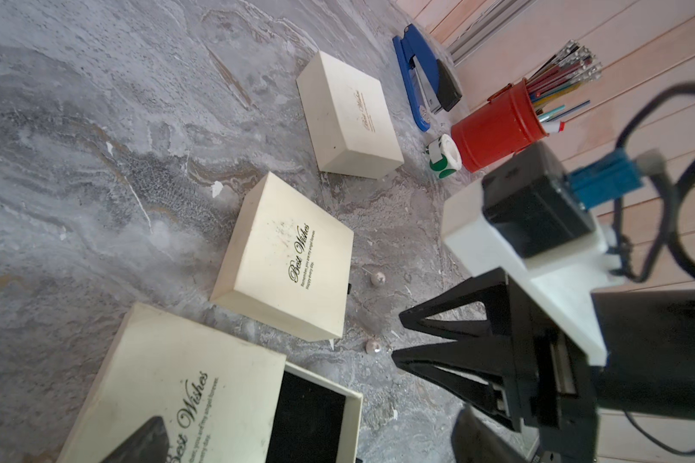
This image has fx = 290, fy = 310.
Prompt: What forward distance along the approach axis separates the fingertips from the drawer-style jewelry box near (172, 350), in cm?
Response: That'd be 3.2 cm.

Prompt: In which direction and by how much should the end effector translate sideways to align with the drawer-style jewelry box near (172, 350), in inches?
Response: Around 2.3 in left.

